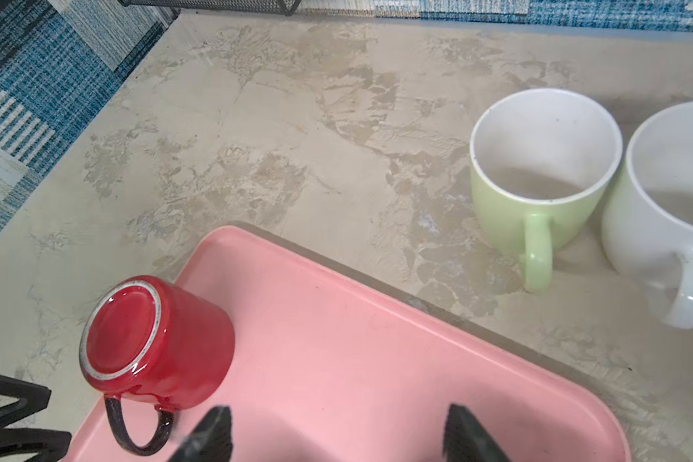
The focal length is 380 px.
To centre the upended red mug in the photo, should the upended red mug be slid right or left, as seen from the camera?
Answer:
right
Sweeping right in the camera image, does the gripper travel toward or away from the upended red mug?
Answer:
away from
